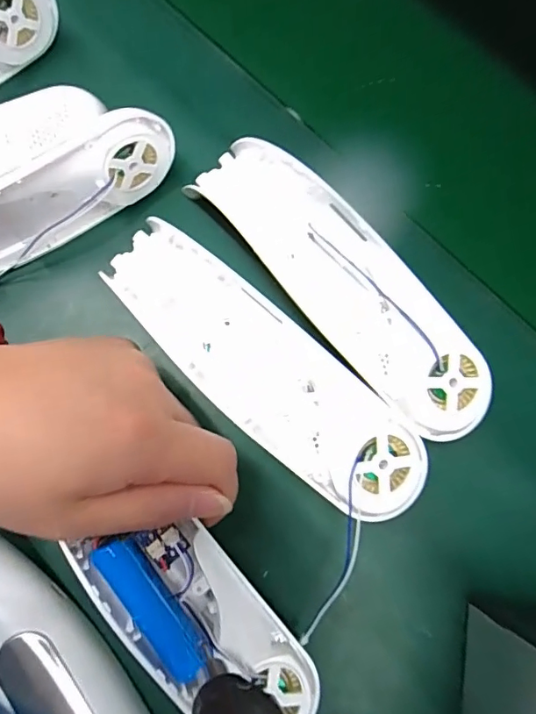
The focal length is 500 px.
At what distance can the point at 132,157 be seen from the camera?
26.2 centimetres

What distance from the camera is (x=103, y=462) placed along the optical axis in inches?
7.04

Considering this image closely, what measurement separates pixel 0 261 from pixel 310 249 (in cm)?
17.3

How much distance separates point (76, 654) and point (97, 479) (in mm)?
113

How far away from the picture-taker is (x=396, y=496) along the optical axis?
0.781 ft

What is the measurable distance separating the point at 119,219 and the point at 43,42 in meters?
0.12

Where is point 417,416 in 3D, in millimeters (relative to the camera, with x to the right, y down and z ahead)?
(73, 29, 245)

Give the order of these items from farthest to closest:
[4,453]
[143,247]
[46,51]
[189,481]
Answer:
[46,51] → [143,247] → [189,481] → [4,453]

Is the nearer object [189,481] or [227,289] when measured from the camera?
[189,481]

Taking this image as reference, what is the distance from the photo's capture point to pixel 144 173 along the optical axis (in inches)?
10.84

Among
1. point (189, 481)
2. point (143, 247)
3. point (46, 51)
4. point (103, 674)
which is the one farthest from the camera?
point (46, 51)

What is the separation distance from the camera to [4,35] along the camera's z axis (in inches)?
11.47

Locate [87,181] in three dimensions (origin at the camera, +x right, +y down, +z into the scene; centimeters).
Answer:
(-9.4, -9.2, 26.0)

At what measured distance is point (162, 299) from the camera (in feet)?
0.81

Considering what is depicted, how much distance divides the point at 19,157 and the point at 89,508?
0.20 meters

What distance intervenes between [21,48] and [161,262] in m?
0.17

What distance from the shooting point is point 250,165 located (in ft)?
0.89

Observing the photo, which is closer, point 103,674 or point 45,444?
point 45,444

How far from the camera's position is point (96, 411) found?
0.606 feet

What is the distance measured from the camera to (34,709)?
216 millimetres

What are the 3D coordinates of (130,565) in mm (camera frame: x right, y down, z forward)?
(-57, 87, 210)

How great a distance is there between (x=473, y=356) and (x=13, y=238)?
0.828 feet
